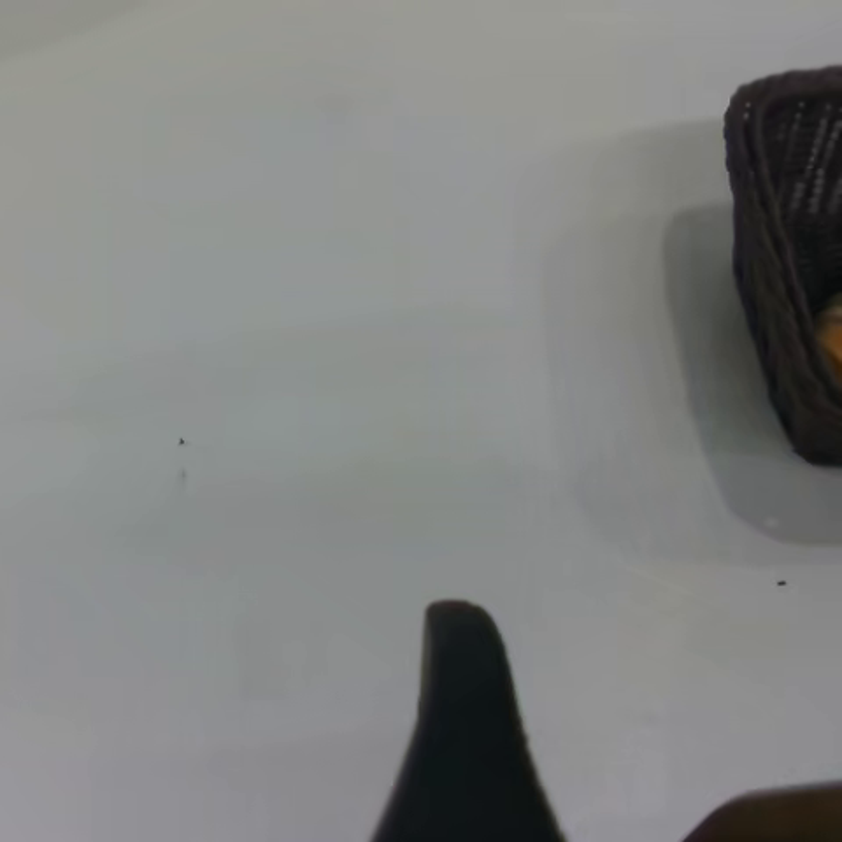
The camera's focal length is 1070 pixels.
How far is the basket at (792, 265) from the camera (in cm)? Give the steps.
Physical span: about 16.6 cm
Edges: (782, 74), (782, 427)
Span in pixels = 427 - 74 = 353 px
Distance from the camera = focal length * physical span / span in pixels = 1070 * 16.6 / 353 = 50.3 cm
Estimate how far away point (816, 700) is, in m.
0.47
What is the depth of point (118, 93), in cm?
68.4
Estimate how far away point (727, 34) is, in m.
0.65
